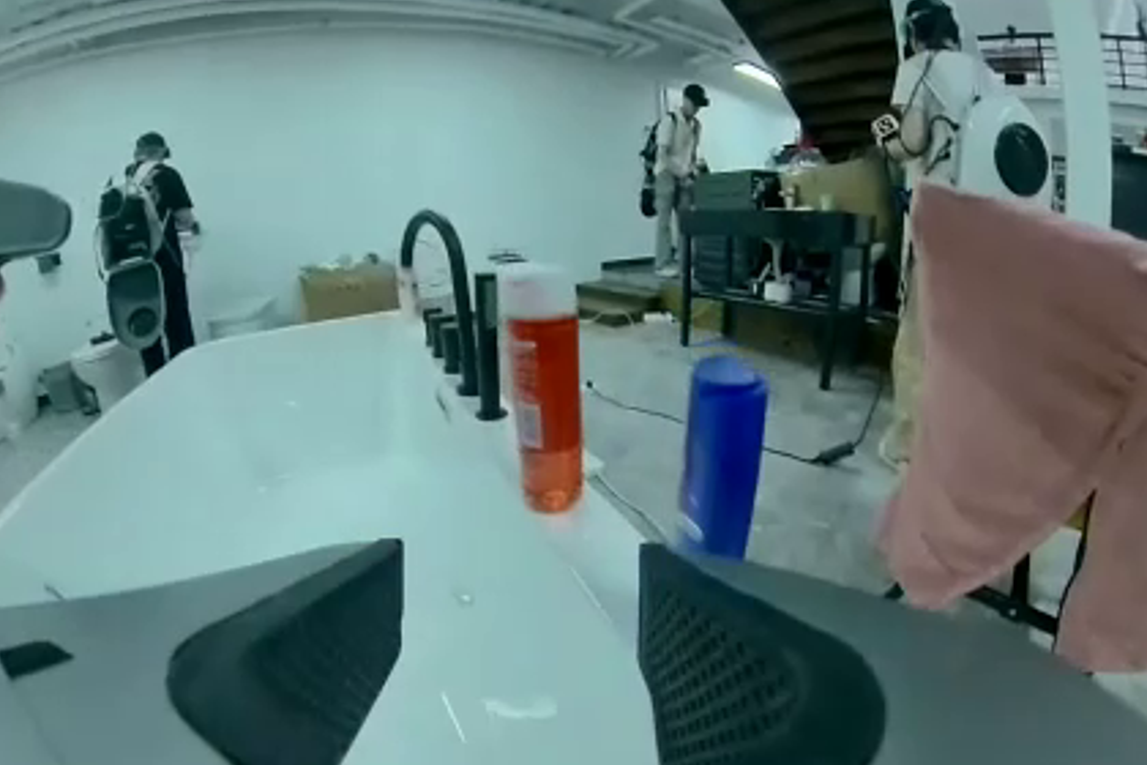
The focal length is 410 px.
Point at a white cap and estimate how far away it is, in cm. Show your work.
Pixel: (539, 293)
Edges: (498, 290), (574, 290)
Apparent span = 574 - 498 = 76 px
Actual span: about 5.9 cm
Depth = focal length * actual span / apparent span = 410 * 5.9 / 76 = 31.8 cm
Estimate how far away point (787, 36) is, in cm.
273.8
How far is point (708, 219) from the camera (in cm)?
229.7
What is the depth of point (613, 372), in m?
2.34
